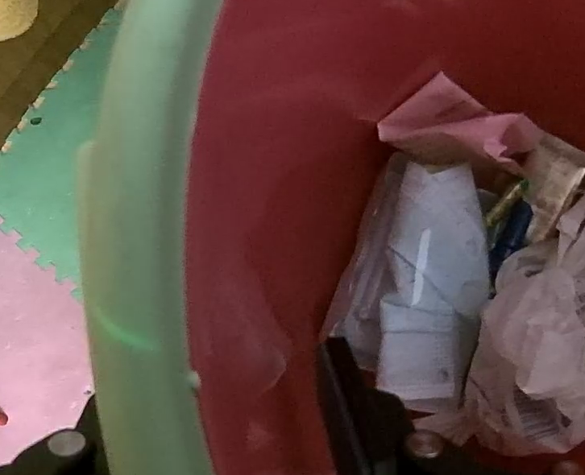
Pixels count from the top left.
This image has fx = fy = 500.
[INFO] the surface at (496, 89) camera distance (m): 0.238
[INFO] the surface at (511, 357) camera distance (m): 0.213
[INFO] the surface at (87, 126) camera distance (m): 0.930
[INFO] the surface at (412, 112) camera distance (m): 0.240
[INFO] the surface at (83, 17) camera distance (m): 0.883
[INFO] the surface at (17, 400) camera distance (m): 0.876
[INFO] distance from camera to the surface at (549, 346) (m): 0.200
